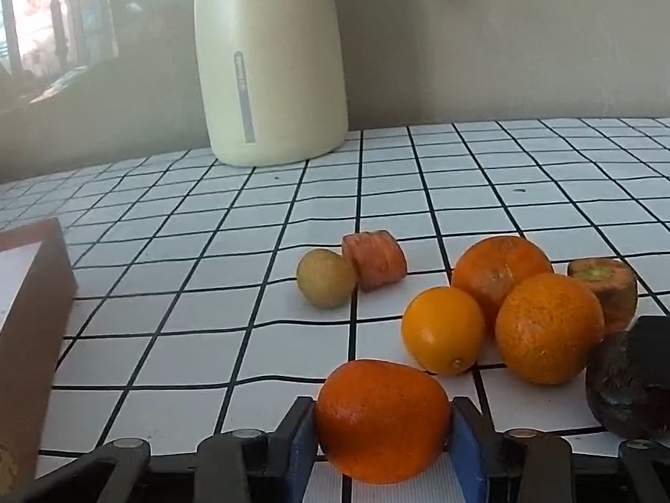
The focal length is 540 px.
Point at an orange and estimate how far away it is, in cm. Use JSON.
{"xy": [381, 415], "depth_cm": 13.2}
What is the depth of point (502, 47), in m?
0.549
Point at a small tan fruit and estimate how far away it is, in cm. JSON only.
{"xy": [325, 278], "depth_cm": 24.1}
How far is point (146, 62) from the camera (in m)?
0.546
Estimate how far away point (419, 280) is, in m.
0.269
